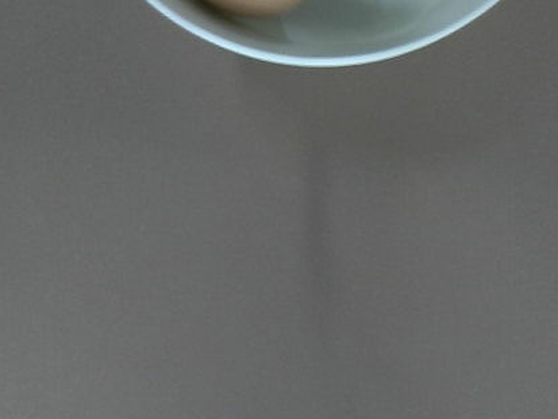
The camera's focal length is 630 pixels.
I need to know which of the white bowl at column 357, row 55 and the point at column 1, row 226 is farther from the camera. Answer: It's the point at column 1, row 226.
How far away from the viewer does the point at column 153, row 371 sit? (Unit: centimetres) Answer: Close to 19.7 centimetres.
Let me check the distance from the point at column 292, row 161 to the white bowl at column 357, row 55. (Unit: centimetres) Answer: The distance is about 4.0 centimetres.
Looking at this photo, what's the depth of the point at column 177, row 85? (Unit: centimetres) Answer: Its depth is about 18.8 centimetres.
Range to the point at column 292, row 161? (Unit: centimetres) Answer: About 18.7 centimetres.
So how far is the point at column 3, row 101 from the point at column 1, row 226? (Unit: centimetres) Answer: About 3.7 centimetres, straight-line.
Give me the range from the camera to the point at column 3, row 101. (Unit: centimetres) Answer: About 19.3 centimetres from the camera.
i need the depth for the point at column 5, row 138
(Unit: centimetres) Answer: Maybe 19.4 centimetres.
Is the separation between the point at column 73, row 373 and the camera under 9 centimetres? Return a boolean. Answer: false
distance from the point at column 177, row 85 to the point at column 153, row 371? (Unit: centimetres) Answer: About 8.7 centimetres.
